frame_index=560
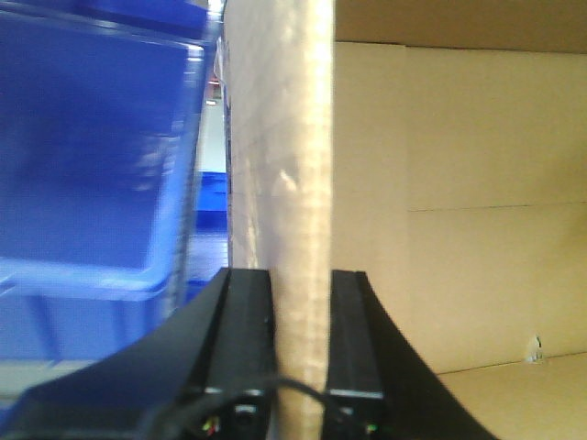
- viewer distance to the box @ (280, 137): 0.100 metres
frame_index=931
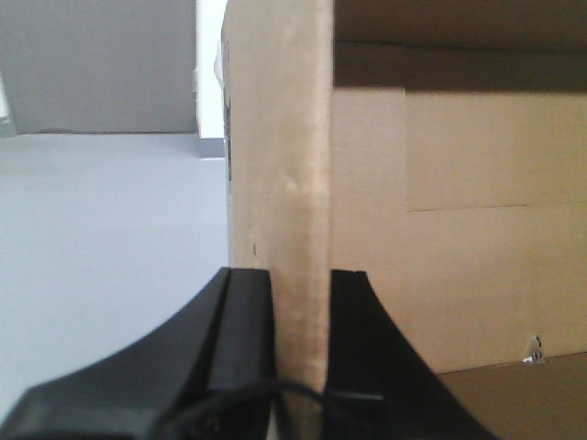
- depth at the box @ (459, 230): 0.366 metres
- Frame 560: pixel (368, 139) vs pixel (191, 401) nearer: pixel (191, 401)
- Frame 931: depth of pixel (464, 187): 0.366 metres
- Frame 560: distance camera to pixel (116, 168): 0.711 metres
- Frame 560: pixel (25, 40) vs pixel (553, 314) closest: pixel (553, 314)
